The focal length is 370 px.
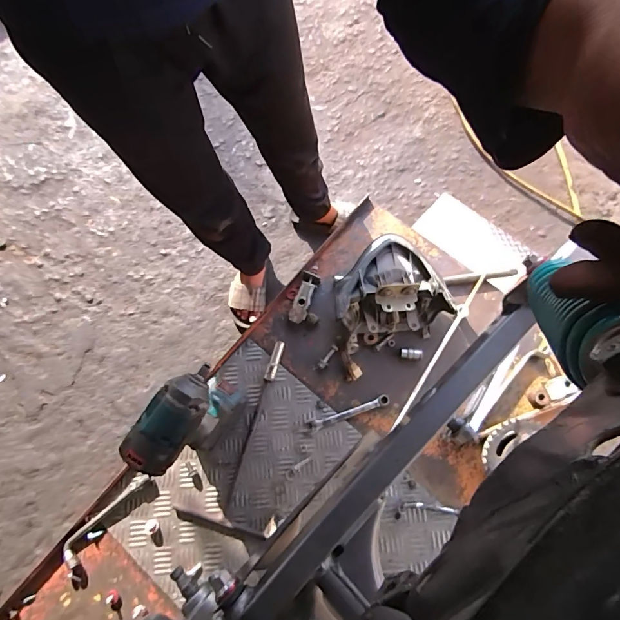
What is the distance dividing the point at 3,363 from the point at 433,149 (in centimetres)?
155.4

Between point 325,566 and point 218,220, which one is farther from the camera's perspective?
point 218,220

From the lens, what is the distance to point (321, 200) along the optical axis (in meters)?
1.117

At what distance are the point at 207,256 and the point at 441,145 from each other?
0.917 meters

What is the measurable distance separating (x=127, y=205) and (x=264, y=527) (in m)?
1.140

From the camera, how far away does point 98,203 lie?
50.89 inches

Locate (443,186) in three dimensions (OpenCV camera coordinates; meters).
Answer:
(0.460, -0.425, 1.282)

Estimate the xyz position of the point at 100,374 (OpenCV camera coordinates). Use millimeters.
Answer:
(-620, 192, 1103)

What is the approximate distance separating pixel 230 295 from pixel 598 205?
127.1cm

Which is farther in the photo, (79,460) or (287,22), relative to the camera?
(79,460)

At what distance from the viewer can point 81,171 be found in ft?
4.337

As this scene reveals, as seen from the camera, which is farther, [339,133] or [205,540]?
[339,133]

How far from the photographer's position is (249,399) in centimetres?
67.7

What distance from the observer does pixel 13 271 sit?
1.211m

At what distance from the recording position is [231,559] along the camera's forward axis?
616mm

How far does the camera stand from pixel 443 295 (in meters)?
0.653

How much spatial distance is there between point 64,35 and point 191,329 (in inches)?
32.15

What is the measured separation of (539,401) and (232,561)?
0.595 m

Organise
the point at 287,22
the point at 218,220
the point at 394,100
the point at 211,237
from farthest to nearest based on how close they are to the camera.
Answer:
the point at 394,100, the point at 211,237, the point at 218,220, the point at 287,22

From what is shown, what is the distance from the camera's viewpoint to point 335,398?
2.251 feet

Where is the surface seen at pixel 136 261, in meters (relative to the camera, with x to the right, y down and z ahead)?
(-0.545, -0.151, 1.174)

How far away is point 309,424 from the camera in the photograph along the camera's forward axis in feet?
2.209

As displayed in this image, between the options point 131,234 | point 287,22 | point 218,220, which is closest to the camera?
point 287,22
